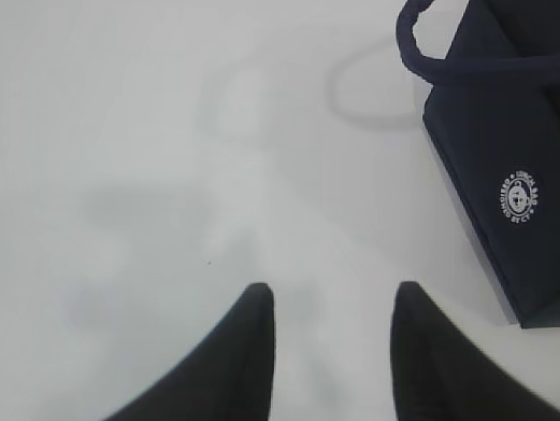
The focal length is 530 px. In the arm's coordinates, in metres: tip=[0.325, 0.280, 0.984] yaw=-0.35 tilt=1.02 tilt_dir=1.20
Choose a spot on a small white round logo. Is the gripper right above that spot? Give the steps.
Small white round logo: pixel (518, 190)
Spot straight below the gripper: below the picture
Error right in the picture ~ 0.126 m
Error up in the picture ~ 0.158 m
Picture right, in the arm's axes = (cos(yaw), sin(yaw)) = (cos(-0.35), sin(-0.35)) = (0.939, -0.343)
Picture up, in the arm's axes = (-sin(yaw), cos(yaw)) = (0.343, 0.939)
Move = error right * picture right + error up * picture up = 0.126 * (0.939, -0.343) + 0.158 * (0.343, 0.939) = (0.173, 0.105) m
Target = tip + move = (0.325, 0.280) + (0.173, 0.105) = (0.498, 0.385) m
Distance to move = sqrt(0.173**2 + 0.105**2) = 0.202 m
Lined up (within 0.02 m)? 0.202 >= 0.02, so no
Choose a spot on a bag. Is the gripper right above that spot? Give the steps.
Bag: pixel (546, 111)
Spot straight below the gripper: below the picture
Error right in the picture ~ 0.127 m
Error up in the picture ~ 0.172 m
Picture right, in the arm's axes = (cos(yaw), sin(yaw)) = (cos(-0.35), sin(-0.35)) = (0.939, -0.343)
Picture up, in the arm's axes = (-sin(yaw), cos(yaw)) = (0.343, 0.939)
Move = error right * picture right + error up * picture up = 0.127 * (0.939, -0.343) + 0.172 * (0.343, 0.939) = (0.178, 0.118) m
Target = tip + move = (0.325, 0.280) + (0.178, 0.118) = (0.503, 0.398) m
Distance to move = sqrt(0.178**2 + 0.118**2) = 0.214 m
Lined up (within 0.02 m)? 0.214 >= 0.02, so no
